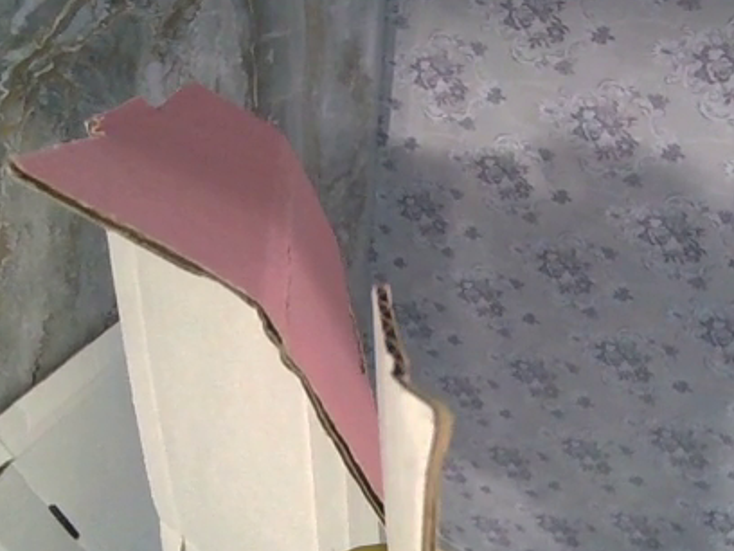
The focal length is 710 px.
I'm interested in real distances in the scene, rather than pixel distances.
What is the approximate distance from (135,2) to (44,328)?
16.3cm

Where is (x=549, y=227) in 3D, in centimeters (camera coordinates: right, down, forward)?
(13.9, -3.6, 53.6)

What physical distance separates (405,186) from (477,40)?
0.458 ft

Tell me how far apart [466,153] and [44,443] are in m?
0.355

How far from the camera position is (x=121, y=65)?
340 millimetres

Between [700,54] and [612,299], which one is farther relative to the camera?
[612,299]

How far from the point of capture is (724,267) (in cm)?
47.1

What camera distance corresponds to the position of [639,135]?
0.464m

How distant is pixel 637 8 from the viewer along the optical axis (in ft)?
1.415

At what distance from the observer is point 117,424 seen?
16.22 inches

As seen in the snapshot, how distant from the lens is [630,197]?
0.488 meters

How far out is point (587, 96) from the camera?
47.4 centimetres

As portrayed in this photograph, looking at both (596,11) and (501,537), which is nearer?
(596,11)

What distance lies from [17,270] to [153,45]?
12.6cm

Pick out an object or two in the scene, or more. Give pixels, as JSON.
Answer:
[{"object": "paper box", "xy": [234, 413]}]

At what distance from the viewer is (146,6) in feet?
1.113

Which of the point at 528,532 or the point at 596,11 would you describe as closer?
the point at 596,11

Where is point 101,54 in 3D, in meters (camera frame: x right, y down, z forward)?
(-0.120, -0.099, 0.329)
